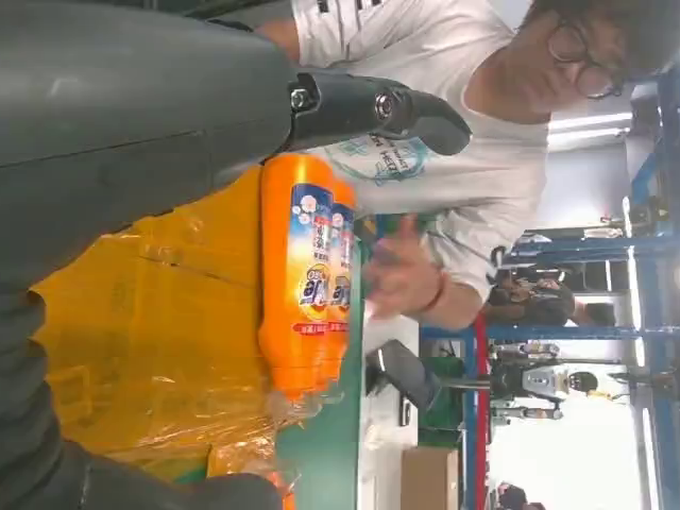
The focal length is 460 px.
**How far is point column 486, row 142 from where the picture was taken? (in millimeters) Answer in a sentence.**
That's 663 millimetres.

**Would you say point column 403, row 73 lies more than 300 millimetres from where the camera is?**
Yes.

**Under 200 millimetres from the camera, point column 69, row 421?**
No.

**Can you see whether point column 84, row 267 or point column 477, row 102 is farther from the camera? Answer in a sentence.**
That would be point column 477, row 102.

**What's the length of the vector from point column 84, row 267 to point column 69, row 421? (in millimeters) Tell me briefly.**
About 101 millimetres apart.

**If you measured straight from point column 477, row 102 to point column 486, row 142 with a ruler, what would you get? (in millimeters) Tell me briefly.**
Just about 63 millimetres.

